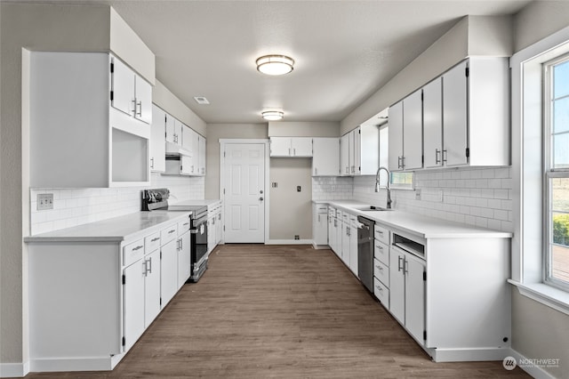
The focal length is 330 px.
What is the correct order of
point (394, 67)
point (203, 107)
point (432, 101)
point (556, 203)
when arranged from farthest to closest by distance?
point (203, 107) > point (394, 67) > point (432, 101) > point (556, 203)

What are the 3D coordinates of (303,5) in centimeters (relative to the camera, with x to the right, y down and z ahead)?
(14, -131, 235)

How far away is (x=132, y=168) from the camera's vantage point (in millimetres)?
3109

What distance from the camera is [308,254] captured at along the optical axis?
5.89 meters

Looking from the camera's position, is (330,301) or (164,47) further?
(330,301)

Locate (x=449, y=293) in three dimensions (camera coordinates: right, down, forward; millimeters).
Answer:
(1196, 751, 2395)

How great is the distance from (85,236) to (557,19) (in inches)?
130

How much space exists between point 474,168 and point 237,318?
2.51 meters

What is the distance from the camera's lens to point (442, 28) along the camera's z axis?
264 cm

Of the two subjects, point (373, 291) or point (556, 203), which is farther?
point (373, 291)

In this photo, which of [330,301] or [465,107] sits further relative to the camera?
[330,301]

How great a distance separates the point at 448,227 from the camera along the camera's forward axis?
2686 millimetres

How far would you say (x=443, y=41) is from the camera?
276cm

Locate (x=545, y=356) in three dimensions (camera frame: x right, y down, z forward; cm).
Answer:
(167, 107, 212)

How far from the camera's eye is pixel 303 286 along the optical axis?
4.08 m

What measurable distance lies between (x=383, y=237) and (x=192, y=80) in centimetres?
287

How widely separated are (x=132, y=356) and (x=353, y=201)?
15.6 feet

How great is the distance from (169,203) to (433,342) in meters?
4.15

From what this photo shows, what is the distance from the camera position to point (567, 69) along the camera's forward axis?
2.13 metres

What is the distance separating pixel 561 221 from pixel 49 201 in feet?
11.8

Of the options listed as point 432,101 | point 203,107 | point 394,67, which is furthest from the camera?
point 203,107

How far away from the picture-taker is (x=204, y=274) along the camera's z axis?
4637 mm

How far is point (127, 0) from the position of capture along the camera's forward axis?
2.27 meters
